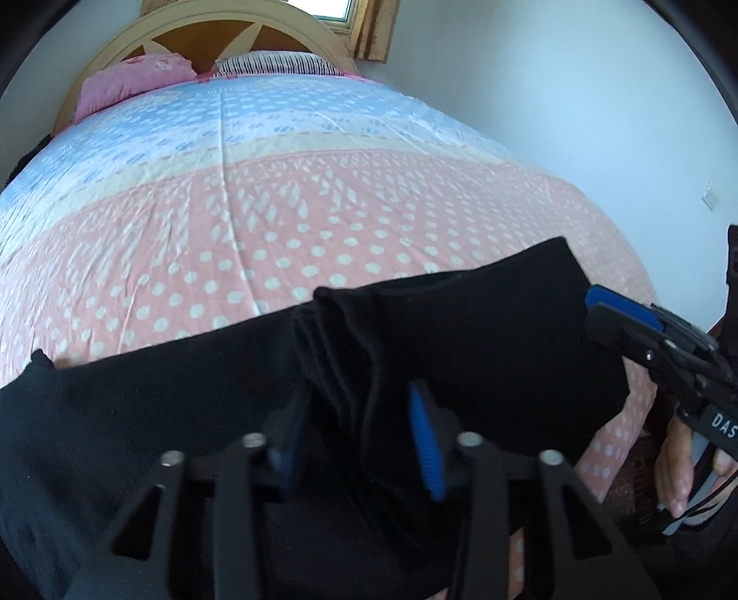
Operator: delta depth the spot at (361, 168) vs the spot at (217, 256)?
Robot: About 0.113 m.
Operator: Tell me how far into the scene the spot at (284, 535) sits, measured from the camera.
Robot: About 0.081 m.
Operator: How far does the camera sit from the spot at (188, 288)?
Robot: About 0.155 m.
Operator: Distance of the spot at (264, 108) from the lens?
Robot: About 0.429 m.
Operator: Estimate how far from the lens the spot at (518, 107) is.
Robot: About 1.100 m.
Operator: Tell me the distance from the viewpoint to the spot at (302, 285).
Robot: About 0.168 m.
Operator: Between the spot at (361, 168) and the spot at (302, 285), what's the distance?
Robot: About 0.191 m.
